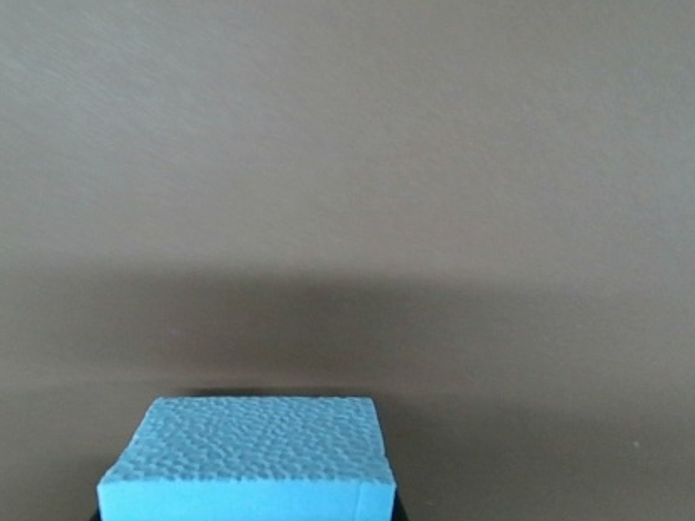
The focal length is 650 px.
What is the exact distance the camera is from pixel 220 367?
0.598 feet

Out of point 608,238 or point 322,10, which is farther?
point 608,238

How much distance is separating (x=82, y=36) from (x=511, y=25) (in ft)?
0.376

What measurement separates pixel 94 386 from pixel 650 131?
17.5cm

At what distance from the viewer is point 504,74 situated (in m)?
0.183

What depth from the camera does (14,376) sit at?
0.175 meters

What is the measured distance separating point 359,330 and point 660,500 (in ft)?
0.376

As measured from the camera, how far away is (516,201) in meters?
0.189

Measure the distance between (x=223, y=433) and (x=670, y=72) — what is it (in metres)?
0.158

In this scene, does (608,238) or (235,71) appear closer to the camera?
(235,71)

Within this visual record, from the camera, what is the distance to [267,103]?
17.3 cm

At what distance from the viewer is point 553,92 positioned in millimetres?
186

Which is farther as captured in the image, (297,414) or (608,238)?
(608,238)

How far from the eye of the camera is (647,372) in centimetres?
20.5

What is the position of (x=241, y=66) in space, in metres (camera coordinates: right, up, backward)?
(-0.028, 0.051, -0.171)

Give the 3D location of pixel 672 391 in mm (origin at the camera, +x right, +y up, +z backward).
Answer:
(100, -41, -208)

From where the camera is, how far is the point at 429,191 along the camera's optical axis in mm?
184

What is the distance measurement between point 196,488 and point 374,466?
0.119ft

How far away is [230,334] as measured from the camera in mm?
181

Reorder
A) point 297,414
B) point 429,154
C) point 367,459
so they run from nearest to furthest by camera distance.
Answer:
point 367,459 → point 297,414 → point 429,154

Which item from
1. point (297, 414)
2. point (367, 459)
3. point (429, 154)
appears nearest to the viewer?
point (367, 459)

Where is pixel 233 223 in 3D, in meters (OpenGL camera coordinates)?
(-0.031, 0.010, -0.176)
